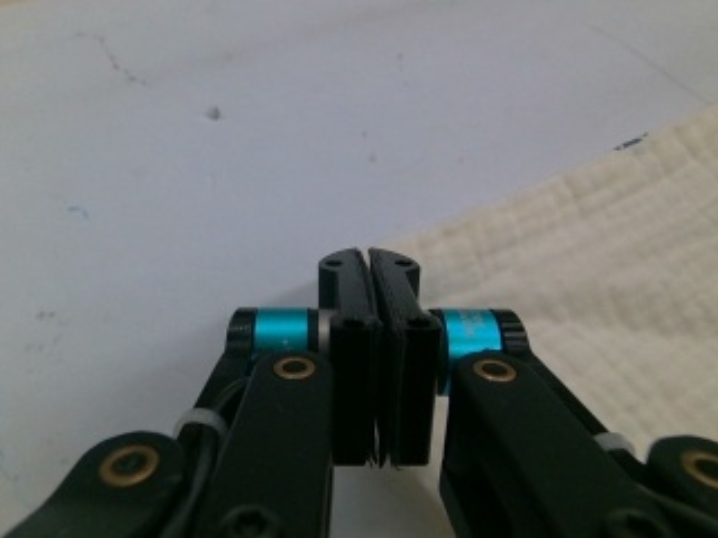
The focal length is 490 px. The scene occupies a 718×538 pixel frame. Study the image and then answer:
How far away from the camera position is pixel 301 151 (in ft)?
0.557

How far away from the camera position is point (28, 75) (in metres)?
0.168

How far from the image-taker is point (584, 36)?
0.242 meters

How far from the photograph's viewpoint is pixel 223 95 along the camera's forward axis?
179mm

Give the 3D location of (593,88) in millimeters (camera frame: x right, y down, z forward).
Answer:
(101, -78, 219)

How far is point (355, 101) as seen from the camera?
0.189 metres

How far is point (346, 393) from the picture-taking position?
8.1 cm

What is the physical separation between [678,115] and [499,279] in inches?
5.20

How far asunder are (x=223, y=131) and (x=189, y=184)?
0.027m

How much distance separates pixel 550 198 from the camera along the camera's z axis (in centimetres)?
17.7

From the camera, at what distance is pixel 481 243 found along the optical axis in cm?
16.1

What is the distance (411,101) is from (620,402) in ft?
0.416

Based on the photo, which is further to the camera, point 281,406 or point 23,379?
point 23,379

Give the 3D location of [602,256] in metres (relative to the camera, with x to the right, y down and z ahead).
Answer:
(0.079, -0.004, 0.167)

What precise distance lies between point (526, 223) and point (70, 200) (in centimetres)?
14.7

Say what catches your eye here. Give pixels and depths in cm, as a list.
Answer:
- cloth (649,247): 17.2 cm

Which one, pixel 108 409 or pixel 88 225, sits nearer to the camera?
pixel 108 409

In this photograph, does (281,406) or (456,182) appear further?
(456,182)
